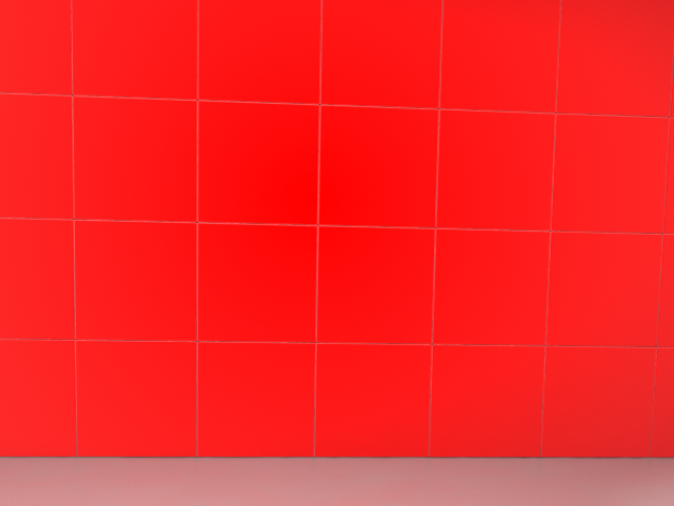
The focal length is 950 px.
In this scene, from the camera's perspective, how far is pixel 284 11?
3972mm

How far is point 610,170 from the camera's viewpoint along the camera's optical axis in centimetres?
405

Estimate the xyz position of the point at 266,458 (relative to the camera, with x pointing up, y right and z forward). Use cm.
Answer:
(-88, -30, 406)

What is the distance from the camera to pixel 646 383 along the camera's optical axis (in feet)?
13.5

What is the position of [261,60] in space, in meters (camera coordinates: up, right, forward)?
(0.79, -0.30, 3.98)

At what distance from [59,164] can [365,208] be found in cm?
126

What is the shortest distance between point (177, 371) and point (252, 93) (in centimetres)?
120

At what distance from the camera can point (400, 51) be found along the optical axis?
13.1 feet

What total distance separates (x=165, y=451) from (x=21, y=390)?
2.10 ft

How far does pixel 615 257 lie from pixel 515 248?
17.4 inches

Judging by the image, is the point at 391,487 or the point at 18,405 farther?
the point at 18,405

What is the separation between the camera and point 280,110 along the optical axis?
13.1ft

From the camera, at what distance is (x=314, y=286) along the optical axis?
13.3ft

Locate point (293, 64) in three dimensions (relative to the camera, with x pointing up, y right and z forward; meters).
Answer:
(0.77, -0.18, 3.98)

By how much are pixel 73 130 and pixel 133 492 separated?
1482 millimetres

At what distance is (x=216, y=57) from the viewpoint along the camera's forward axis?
398 cm

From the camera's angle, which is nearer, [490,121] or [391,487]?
[391,487]

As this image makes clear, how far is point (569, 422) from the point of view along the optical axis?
13.5ft

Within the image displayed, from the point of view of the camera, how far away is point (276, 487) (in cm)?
365

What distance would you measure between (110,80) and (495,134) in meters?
1.60
